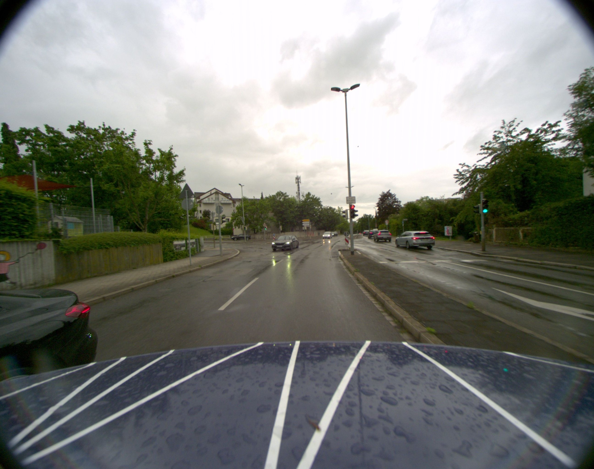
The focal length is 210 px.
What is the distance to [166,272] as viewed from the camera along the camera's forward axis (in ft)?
31.0

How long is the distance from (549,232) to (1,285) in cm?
2262

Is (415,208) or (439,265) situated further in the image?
(415,208)

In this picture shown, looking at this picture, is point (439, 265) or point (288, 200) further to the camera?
point (288, 200)

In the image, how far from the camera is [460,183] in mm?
23596

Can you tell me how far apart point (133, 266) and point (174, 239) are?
140 inches

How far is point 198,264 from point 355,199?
1002 centimetres

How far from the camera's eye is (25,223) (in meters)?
6.87

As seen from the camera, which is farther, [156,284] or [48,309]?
[156,284]

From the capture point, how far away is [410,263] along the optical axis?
412 inches

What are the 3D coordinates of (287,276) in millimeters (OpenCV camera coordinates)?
(-413, 1583, 8350)

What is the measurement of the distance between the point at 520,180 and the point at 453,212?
23644 mm

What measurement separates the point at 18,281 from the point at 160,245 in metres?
6.17

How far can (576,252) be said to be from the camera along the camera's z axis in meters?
10.2

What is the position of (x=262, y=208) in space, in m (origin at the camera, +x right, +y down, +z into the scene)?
(-9.67, -7.69, 57.28)

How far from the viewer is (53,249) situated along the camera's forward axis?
681 cm

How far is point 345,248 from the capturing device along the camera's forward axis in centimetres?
2020

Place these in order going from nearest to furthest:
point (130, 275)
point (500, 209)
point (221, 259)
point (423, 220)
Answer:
point (130, 275) → point (221, 259) → point (500, 209) → point (423, 220)

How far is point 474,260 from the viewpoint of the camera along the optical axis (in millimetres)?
10865

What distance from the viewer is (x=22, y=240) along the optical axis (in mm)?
6837

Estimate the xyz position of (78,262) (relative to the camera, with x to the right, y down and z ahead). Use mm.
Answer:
(-7917, 933, 7510)

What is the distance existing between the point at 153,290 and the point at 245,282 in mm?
2836

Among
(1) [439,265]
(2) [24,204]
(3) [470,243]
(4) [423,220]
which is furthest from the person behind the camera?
(4) [423,220]
